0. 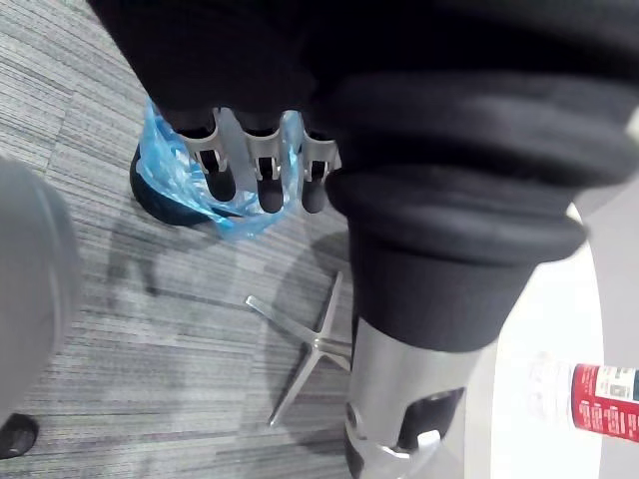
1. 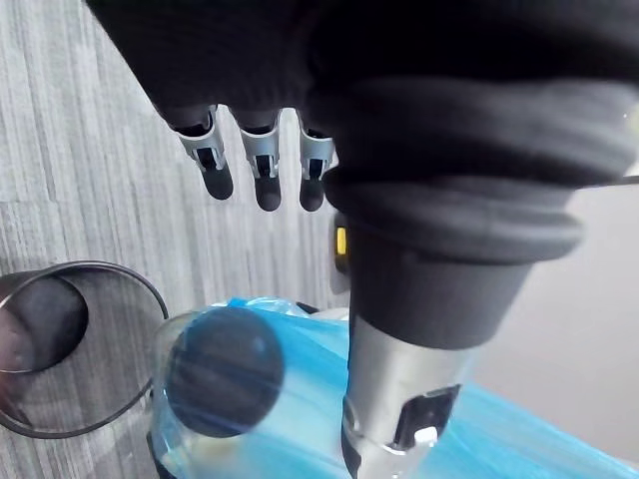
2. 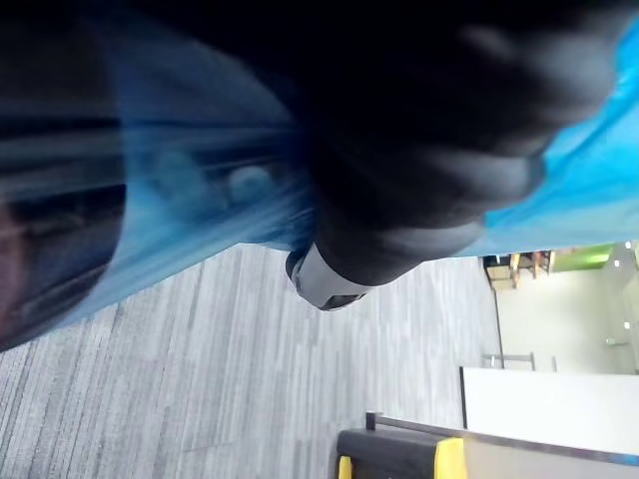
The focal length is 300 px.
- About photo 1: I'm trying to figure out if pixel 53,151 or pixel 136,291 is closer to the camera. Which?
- pixel 53,151
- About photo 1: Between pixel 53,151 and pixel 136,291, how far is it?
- 27.7 centimetres
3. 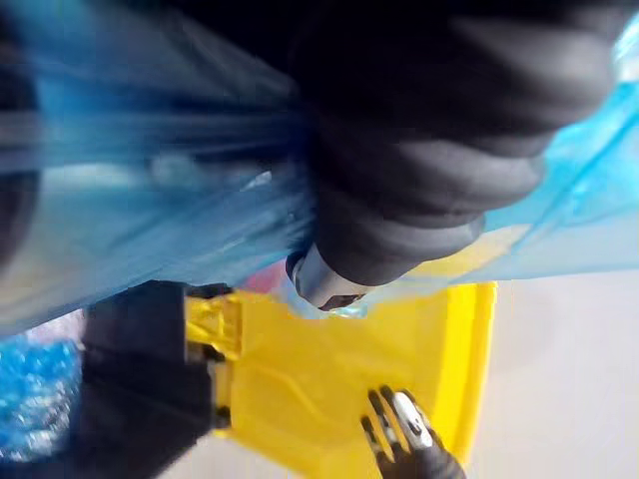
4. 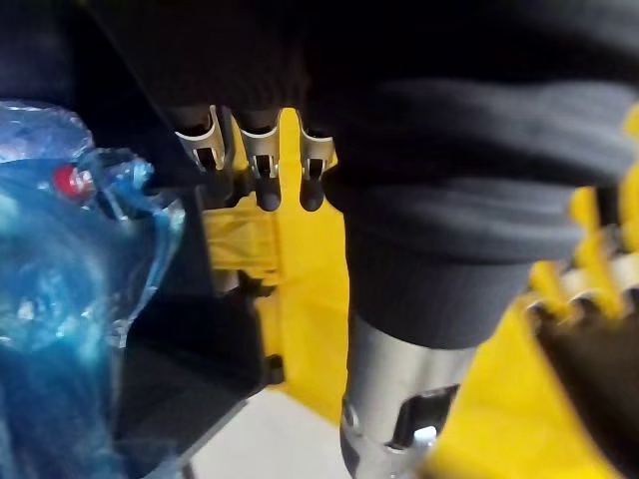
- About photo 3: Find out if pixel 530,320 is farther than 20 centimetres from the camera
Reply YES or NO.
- YES
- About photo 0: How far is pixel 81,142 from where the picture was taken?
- 48.2 centimetres
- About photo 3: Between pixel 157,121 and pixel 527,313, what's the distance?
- 33.1 centimetres
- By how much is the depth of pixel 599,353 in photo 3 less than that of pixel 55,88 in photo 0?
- 18.5 centimetres
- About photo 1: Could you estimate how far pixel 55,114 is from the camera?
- 49.1 centimetres
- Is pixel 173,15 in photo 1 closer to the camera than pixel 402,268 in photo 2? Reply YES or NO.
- YES
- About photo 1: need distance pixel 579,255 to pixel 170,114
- 156.0 centimetres
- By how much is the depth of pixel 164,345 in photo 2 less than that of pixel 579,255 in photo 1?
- 55.3 centimetres
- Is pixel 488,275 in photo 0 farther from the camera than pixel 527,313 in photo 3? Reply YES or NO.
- NO
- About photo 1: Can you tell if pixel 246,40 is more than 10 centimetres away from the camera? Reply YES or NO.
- NO
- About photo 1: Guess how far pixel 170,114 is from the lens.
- 10.1 centimetres
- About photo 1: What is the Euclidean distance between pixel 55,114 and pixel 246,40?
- 62.8 centimetres
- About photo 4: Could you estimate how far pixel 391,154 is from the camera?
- 6.4 centimetres
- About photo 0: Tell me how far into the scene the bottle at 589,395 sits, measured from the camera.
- 26.3 centimetres
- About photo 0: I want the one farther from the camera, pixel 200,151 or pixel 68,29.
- pixel 68,29
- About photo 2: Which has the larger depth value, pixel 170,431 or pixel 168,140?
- pixel 170,431
